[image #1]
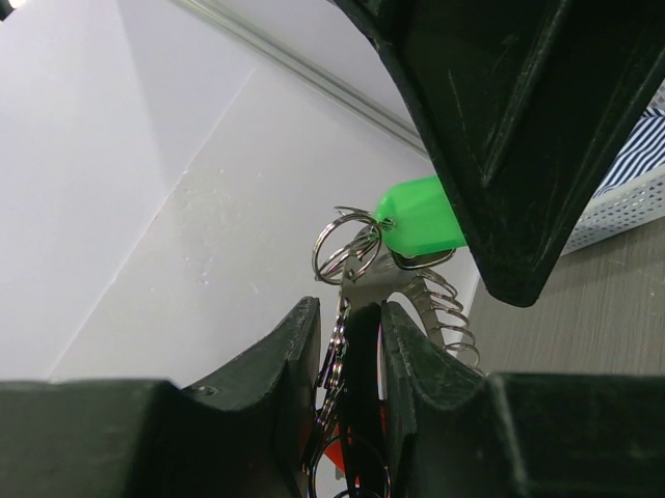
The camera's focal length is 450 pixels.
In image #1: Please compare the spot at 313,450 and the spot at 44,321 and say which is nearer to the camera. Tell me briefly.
Closer: the spot at 313,450
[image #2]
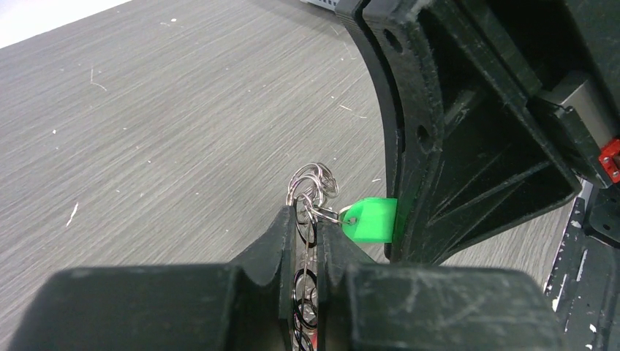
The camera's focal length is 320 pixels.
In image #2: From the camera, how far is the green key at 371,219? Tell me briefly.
13.1 centimeters.
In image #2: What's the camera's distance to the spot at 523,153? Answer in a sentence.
The depth is 11.0 centimeters.
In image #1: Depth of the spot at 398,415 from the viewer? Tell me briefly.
Close to 8.6 centimeters.
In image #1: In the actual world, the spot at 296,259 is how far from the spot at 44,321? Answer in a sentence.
It comes to 38.7 centimeters.
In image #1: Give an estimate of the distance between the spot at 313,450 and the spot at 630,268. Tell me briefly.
Around 57.3 centimeters, point to point.
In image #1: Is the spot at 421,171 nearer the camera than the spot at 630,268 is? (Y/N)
N
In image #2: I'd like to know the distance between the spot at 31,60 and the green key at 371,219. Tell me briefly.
Estimated: 53.2 centimeters.
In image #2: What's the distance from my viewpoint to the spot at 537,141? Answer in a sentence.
The spot at 537,141 sits about 9.7 centimeters away.
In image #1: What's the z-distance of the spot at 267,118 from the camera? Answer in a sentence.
The depth is 84.4 centimeters.
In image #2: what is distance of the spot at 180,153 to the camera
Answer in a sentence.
I'd say 34.2 centimeters.
